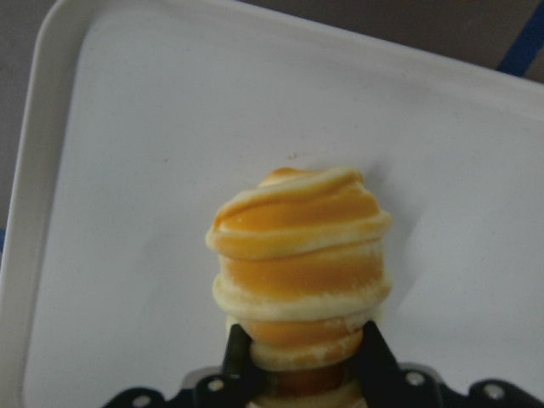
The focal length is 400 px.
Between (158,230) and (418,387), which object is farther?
(158,230)

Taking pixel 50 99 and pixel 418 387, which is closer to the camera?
pixel 418 387

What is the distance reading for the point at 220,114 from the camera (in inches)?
6.18

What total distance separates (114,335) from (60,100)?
103mm

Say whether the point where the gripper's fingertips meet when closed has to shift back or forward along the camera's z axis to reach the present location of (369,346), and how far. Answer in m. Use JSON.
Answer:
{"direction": "back", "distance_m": 0.026}

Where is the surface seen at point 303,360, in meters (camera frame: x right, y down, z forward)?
(0.009, 0.048, 0.121)

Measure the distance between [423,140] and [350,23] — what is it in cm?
5.2

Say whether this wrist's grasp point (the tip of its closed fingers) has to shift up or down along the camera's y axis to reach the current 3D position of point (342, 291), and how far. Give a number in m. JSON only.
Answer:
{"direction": "up", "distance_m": 0.031}

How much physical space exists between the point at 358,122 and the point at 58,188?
127 mm

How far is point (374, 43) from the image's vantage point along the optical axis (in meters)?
0.147

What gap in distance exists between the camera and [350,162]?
0.156 meters

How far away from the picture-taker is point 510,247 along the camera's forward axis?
15.6 centimetres

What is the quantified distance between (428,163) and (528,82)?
0.146 ft

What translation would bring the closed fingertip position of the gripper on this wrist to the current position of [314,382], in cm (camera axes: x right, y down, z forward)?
(0.1, -0.2, -3.6)

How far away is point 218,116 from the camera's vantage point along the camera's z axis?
157 millimetres

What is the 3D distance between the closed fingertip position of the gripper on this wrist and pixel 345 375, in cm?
3.5

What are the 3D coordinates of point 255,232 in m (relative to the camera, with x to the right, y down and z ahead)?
(-0.006, 0.009, 0.126)

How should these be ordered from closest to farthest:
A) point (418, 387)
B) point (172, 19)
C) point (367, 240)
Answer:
point (418, 387) < point (367, 240) < point (172, 19)

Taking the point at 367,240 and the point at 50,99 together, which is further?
the point at 50,99

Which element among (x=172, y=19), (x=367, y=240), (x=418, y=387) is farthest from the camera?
(x=172, y=19)

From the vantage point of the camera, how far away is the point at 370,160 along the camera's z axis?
15.5 cm

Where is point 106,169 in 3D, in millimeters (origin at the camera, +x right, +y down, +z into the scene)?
(-69, -14, 164)

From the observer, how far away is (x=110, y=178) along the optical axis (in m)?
0.165

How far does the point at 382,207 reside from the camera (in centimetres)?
15.8

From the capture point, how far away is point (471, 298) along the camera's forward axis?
0.161 meters

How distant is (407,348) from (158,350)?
0.108 meters

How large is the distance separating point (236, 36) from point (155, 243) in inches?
3.54
